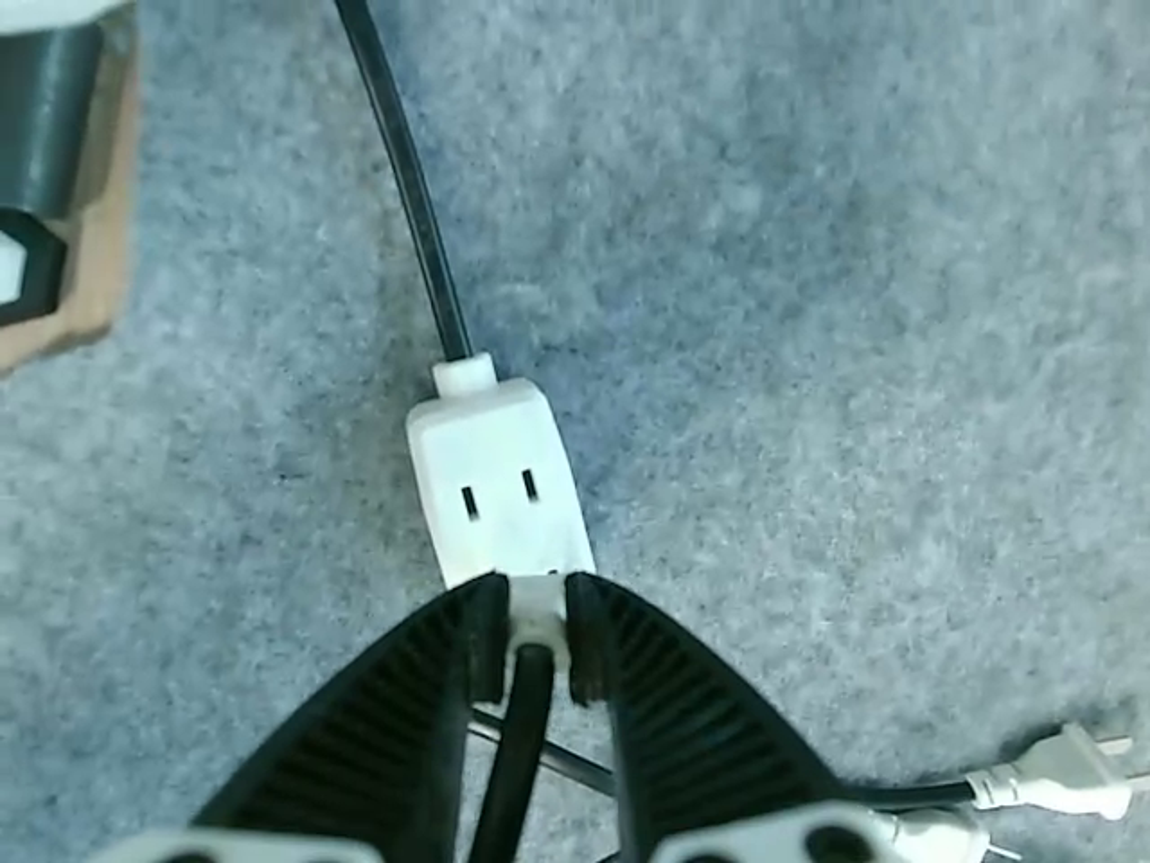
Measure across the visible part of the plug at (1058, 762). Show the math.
Real size ≈ 2.2 cm
Endpoints: (1055, 811), (1061, 732)
Apparent size = sqrt((1061 - 1055)^2 + (811 - 732)^2) = 79 px
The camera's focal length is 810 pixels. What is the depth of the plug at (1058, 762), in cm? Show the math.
Depth = focal length * real size / apparent size = 810 * 2.2 / 79 = 22.6 cm
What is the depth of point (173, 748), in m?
0.169
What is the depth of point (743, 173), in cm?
18.2
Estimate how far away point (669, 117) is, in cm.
17.5
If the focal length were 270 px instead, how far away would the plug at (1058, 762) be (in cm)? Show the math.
Depth = focal length * real size / apparent size = 270 * 2.2 / 79 = 7.5 cm
